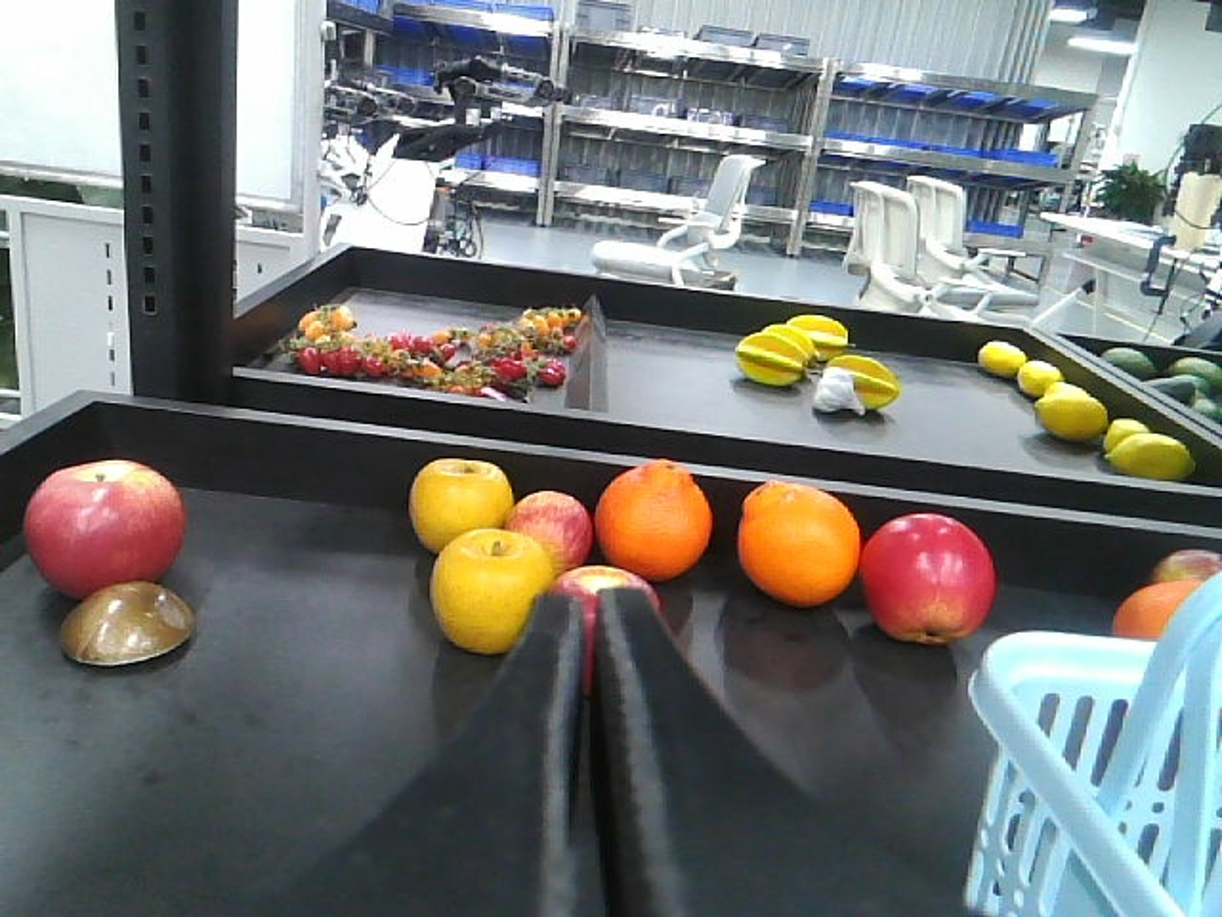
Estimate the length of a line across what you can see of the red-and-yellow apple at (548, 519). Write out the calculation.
Actual size ≈ 6.5 cm
Endpoints: (524, 497), (587, 555)
Size in pixels = √((587 - 524)² + (555 - 497)²) = 86 px
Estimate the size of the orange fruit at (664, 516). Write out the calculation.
Actual size ≈ 8.9 cm
Endpoints: (602, 548), (705, 496)
Size in pixels = √((705 - 602)² + (548 - 496)²) = 115 px
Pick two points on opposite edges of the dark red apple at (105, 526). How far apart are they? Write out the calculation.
Actual size ≈ 7.9 cm
Endpoints: (90, 464), (118, 580)
Size in pixels = √((118 - 90)² + (580 - 464)²) = 119 px
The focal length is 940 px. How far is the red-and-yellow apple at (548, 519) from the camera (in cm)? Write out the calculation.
Depth = focal length · actual size / size in pixels = 940 · 6.5 / 86 = 71.0 cm
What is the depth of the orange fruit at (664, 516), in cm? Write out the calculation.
Depth = focal length · actual size / size in pixels = 940 · 8.9 / 115 = 72.7 cm
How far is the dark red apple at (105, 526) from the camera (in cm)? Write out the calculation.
Depth = focal length · actual size / size in pixels = 940 · 7.9 / 119 = 62.4 cm
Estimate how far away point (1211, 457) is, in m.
1.060
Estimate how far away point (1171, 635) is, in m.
0.299
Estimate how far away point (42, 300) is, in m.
1.613
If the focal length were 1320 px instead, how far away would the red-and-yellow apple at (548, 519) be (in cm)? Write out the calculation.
Depth = focal length · actual size / size in pixels = 1320 · 6.5 / 86 = 99.8 cm
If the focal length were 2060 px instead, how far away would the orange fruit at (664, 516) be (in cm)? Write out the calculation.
Depth = focal length · actual size / size in pixels = 2060 · 8.9 / 115 = 159.4 cm
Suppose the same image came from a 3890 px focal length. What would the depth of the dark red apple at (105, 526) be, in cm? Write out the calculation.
Depth = focal length · actual size / size in pixels = 3890 · 7.9 / 119 = 258.2 cm
